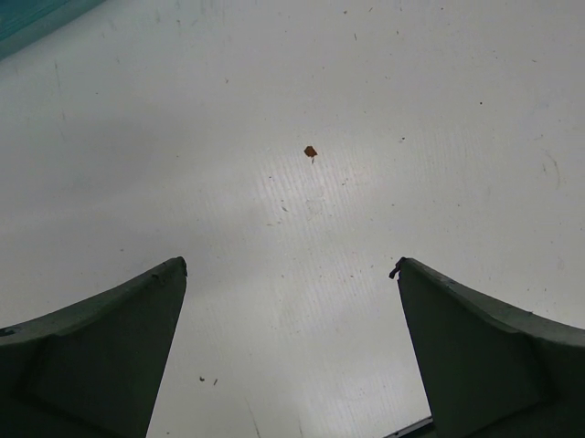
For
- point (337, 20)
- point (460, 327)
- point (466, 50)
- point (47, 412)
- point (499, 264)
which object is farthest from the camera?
point (499, 264)

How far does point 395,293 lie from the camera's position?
37.4cm

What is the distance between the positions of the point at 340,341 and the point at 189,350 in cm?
14.8

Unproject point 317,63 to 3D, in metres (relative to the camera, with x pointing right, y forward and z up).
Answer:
(0.021, 0.327, 0.148)

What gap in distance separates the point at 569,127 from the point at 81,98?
1.638ft

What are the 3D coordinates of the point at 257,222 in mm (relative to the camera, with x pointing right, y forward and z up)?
(-34, 329, 2)

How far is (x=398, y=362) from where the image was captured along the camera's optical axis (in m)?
0.384

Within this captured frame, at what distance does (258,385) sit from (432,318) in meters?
0.280

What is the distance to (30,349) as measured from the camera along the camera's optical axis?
6.3 cm

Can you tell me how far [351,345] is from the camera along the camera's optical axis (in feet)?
1.207

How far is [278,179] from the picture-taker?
33.0cm

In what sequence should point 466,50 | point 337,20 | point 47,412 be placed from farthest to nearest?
point 466,50 > point 337,20 > point 47,412

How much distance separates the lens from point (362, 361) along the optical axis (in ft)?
1.224

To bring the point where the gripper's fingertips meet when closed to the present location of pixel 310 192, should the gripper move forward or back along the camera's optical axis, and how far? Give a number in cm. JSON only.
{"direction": "forward", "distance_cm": 18.9}

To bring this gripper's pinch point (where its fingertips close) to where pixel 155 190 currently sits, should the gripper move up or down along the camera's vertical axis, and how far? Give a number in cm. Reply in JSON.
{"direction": "up", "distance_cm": 4.6}

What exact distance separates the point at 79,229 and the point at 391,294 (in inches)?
11.75

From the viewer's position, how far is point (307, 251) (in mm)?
345

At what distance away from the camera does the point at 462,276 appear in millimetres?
392

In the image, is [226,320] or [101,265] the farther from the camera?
[226,320]

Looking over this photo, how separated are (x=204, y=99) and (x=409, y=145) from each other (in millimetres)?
201

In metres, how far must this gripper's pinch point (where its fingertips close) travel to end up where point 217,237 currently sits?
0.186

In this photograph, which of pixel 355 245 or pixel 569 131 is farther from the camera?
pixel 569 131

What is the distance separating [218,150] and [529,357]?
0.286 m

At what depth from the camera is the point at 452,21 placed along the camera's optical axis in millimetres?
356

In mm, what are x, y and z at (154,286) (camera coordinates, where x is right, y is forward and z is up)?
(-46, 117, -20)

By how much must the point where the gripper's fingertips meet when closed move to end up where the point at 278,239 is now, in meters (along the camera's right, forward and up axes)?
(-0.014, 0.187, 0.003)
